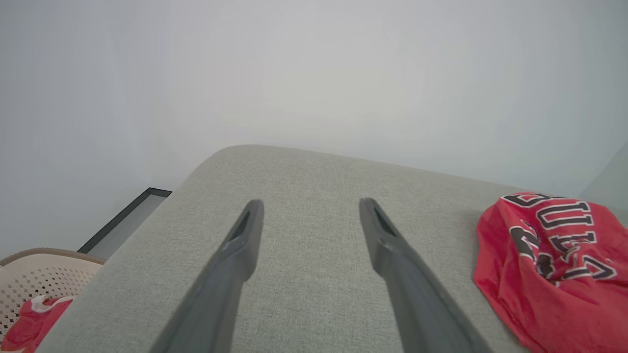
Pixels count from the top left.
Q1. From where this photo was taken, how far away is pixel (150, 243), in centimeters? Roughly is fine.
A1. 29 centimeters

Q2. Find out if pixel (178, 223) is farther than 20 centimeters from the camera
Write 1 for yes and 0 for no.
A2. 1

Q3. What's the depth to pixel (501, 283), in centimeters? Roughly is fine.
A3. 25 centimeters

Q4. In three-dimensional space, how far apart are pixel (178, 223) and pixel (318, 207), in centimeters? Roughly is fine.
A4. 19 centimeters

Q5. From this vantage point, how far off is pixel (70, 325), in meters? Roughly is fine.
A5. 0.21 meters

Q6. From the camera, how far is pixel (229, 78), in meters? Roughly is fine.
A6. 0.60 meters

